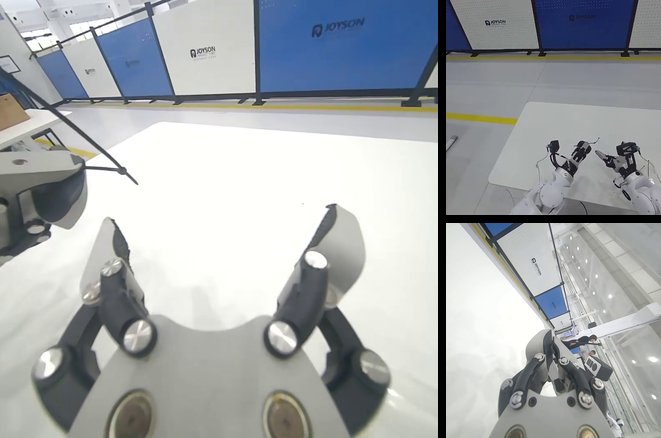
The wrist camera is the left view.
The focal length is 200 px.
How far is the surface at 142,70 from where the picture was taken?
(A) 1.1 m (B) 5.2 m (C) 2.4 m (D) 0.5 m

C

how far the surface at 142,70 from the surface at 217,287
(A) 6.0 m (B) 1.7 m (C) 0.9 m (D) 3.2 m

D

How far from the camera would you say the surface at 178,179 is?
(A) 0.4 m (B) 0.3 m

A

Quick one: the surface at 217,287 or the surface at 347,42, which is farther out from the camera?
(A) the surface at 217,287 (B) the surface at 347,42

B

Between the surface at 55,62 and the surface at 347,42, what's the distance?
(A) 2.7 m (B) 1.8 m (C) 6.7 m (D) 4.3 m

D

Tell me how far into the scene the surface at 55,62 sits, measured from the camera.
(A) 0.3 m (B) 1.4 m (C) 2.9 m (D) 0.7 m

C

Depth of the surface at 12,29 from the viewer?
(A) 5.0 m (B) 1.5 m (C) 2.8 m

C

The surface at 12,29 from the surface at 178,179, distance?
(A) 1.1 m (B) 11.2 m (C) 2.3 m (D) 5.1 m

D

